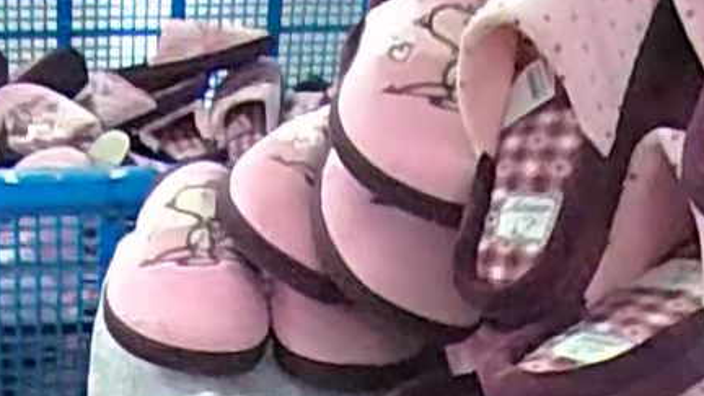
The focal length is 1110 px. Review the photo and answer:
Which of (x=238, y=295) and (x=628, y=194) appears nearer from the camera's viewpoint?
(x=628, y=194)

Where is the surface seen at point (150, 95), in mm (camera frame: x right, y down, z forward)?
(-253, -129, 1380)

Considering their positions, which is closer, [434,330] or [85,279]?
[434,330]

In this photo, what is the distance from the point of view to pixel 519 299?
51.8 cm

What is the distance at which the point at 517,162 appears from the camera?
1.827 feet

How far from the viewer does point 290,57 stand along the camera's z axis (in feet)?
5.34

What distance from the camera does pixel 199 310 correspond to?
645 mm

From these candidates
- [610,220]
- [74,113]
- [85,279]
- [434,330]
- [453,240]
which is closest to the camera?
[610,220]

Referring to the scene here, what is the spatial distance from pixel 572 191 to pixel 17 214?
0.49 meters

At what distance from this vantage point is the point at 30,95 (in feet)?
3.98

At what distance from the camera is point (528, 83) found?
551mm

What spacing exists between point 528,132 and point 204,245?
21.5cm

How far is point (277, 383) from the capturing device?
0.65 metres

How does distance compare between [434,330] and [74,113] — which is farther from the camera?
[74,113]

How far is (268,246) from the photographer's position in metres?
0.64

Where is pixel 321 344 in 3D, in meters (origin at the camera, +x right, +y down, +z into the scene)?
(-0.018, 0.084, 0.651)

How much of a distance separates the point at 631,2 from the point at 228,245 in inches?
10.51

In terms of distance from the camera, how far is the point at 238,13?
1.59m

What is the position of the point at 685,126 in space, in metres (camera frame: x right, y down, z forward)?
(0.147, -0.033, 0.516)

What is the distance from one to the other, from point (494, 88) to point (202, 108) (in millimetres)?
898

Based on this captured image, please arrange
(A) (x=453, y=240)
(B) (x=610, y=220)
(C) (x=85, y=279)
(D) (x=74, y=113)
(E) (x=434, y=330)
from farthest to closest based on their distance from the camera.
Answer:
(D) (x=74, y=113) > (C) (x=85, y=279) > (E) (x=434, y=330) > (A) (x=453, y=240) > (B) (x=610, y=220)

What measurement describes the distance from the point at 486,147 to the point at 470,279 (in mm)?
74

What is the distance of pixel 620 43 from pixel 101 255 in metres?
0.51
